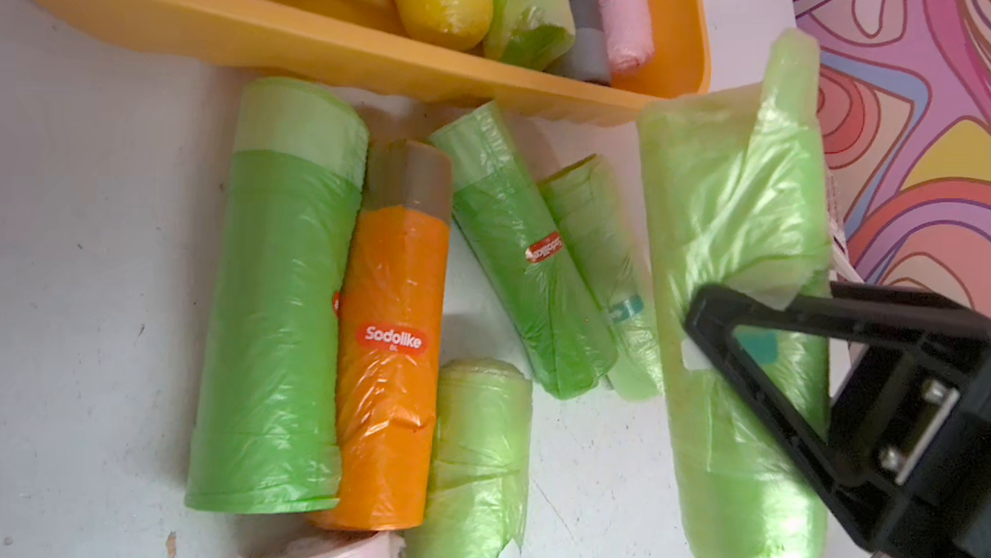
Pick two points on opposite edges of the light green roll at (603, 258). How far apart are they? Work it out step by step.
Real span ≈ 13.4 cm
Edge pixels: (571, 166), (653, 397)
Span in the image = √((653 - 571)² + (397 - 166)²) = 245 px
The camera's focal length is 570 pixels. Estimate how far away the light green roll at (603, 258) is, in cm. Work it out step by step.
Distance from the camera = focal length · real span / span in the image = 570 · 13.4 / 245 = 31.2 cm
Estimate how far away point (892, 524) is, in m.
0.156
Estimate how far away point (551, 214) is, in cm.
31.0
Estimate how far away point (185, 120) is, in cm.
21.9
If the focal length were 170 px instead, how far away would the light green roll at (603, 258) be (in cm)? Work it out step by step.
Distance from the camera = focal length · real span / span in the image = 170 · 13.4 / 245 = 9.3 cm
